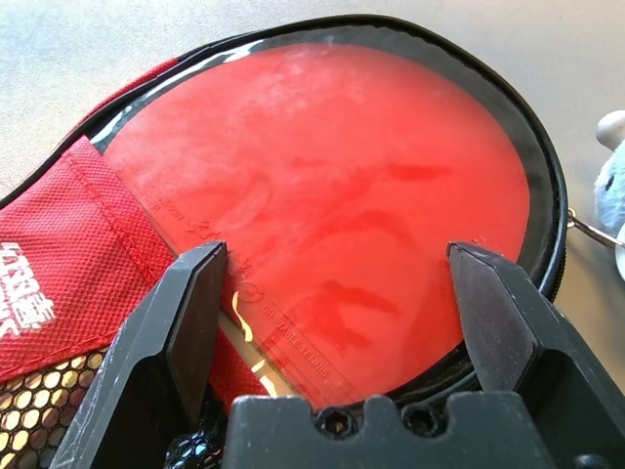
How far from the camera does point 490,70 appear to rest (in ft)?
0.585

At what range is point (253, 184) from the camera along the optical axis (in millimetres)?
143

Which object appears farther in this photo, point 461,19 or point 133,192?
point 461,19

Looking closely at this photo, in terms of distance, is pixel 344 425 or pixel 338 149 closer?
pixel 344 425

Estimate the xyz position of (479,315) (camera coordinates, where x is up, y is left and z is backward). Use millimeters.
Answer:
(-22, -46, -103)

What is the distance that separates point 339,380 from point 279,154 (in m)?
0.085

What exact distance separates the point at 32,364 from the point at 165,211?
2.31 inches

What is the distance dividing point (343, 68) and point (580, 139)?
0.379ft

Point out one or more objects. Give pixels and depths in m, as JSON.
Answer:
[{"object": "metal clasp", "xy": [595, 232], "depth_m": 0.149}, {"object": "ping-pong paddle", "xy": [342, 176], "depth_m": 0.148}, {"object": "case", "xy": [59, 216], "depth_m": 0.128}]

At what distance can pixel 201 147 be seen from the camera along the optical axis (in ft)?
0.483

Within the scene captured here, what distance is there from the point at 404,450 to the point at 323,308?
2.69 inches

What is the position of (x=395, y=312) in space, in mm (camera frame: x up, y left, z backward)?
(-25, -28, -122)

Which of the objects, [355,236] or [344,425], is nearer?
[344,425]

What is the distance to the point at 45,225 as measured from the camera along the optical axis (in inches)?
4.95

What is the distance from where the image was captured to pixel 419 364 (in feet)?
0.377

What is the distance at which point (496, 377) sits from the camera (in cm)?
9.2

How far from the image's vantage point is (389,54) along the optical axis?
186mm

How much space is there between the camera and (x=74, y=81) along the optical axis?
176mm
